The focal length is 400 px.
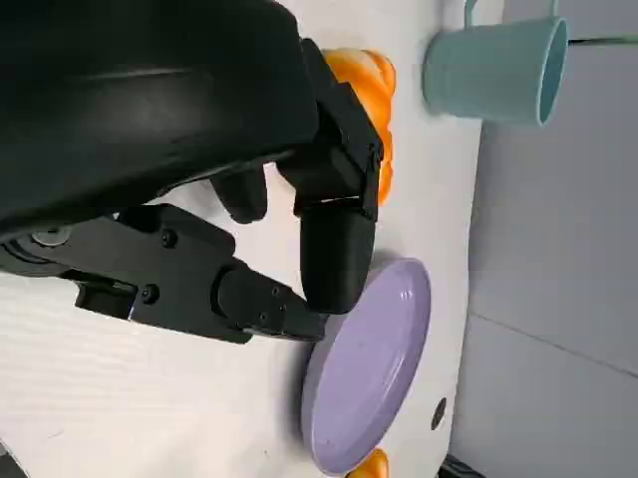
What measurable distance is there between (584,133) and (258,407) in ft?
1.435

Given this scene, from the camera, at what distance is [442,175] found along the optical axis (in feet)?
1.372

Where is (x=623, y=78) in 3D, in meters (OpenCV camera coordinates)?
(0.304, -0.166, 0.394)

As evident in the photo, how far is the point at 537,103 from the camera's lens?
0.881ft

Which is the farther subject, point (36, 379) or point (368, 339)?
point (368, 339)

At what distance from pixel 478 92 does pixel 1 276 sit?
0.306 metres

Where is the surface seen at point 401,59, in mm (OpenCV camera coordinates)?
(59, -140, 301)

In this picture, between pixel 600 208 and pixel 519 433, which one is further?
pixel 519 433

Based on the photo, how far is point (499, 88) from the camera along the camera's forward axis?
0.923ft

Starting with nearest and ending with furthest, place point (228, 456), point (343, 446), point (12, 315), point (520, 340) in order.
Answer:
point (12, 315)
point (228, 456)
point (343, 446)
point (520, 340)

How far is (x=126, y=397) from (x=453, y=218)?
0.395 meters

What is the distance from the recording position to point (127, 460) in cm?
19.4

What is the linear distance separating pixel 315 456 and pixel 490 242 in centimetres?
37.5

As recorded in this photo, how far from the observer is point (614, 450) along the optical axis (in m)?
0.522

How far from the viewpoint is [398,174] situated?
34.0 centimetres

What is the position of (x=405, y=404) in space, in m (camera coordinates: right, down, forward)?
(0.102, 0.209, 0.495)

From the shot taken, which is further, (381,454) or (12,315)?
(381,454)

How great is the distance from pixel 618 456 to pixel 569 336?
18.1 cm

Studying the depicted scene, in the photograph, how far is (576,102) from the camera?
1.393 feet

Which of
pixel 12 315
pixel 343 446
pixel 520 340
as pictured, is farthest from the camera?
pixel 520 340

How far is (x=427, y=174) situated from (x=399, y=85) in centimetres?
10.7

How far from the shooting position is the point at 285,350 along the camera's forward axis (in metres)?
0.274

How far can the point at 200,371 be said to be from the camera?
0.218m
